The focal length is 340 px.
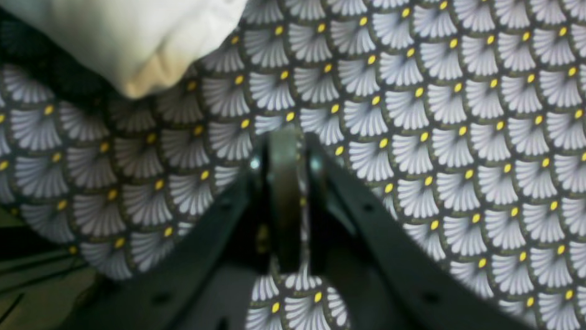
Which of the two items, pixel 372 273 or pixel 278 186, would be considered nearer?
pixel 372 273

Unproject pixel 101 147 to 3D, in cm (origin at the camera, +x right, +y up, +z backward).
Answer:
(-11.2, 1.0, -20.2)

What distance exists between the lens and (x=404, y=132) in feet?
0.710

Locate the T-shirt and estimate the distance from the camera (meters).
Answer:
(119, 13), 0.167 meters

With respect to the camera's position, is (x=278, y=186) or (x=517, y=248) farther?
(x=517, y=248)

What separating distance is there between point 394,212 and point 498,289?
0.083 meters

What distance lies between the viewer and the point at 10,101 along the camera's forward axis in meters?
0.200

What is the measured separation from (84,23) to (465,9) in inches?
8.93

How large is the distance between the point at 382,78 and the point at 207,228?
17.6cm

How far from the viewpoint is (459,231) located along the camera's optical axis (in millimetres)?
211

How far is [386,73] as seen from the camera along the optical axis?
22.1 centimetres

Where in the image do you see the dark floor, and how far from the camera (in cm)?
(33,312), 77.1 cm

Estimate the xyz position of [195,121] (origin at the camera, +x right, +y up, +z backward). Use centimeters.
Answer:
(-5.9, 2.6, -21.0)

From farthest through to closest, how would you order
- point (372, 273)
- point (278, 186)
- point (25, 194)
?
1. point (25, 194)
2. point (278, 186)
3. point (372, 273)

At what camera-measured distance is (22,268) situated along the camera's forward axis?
377mm

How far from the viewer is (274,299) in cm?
19.7

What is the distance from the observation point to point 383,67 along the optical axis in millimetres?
221

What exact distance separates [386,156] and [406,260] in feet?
0.505

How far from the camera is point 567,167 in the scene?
0.726 ft
